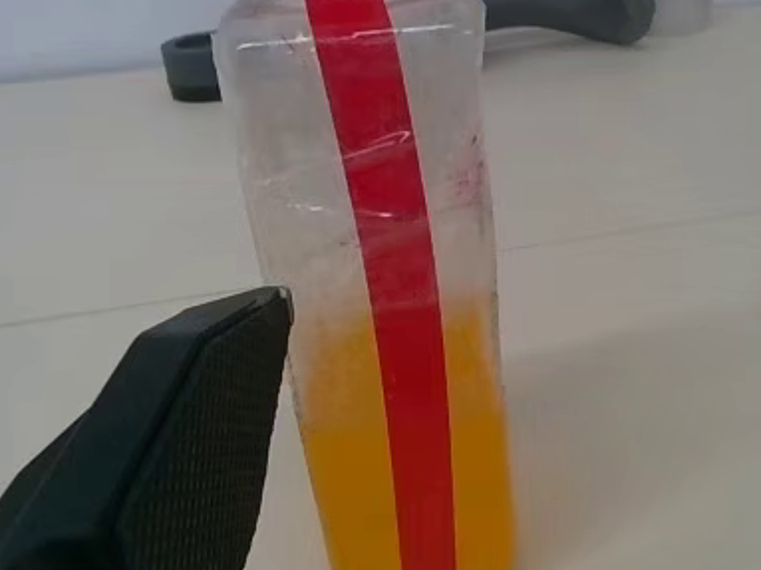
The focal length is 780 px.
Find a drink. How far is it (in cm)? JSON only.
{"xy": [350, 459], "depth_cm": 14.6}
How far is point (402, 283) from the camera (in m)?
0.13
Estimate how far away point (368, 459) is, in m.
0.15
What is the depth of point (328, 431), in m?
0.14
